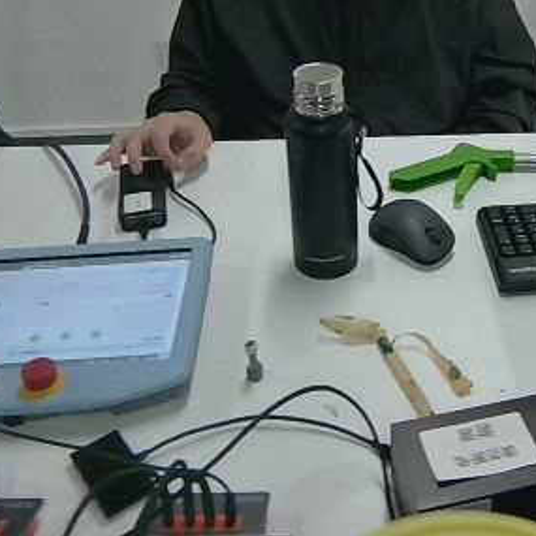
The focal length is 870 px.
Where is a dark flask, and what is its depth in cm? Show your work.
Pixel: (318, 126)
Endpoints: (316, 62), (326, 277)
Size in the image = √((326 − 316)² + (277 − 62)²) = 215 px
True size ≈ 21.8 cm
Distance = focal length × true size ÷ size in the image = 870 × 21.8 ÷ 215 = 88.2 cm
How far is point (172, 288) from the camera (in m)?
0.836
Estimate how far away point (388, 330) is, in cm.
82.5
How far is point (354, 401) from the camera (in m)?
0.744
